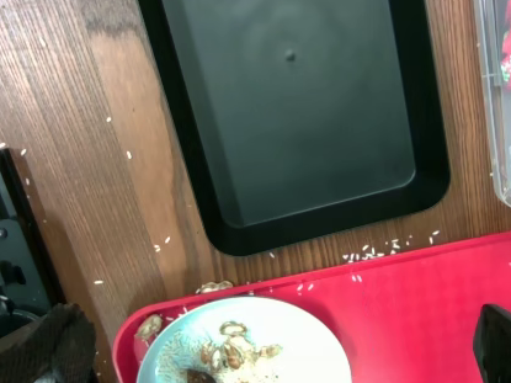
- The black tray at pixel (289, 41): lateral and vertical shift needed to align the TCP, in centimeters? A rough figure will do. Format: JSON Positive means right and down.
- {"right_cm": 0, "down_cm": -4}
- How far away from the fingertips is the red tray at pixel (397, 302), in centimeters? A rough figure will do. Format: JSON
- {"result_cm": 29}
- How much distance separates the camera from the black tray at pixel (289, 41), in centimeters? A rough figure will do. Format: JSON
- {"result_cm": 31}
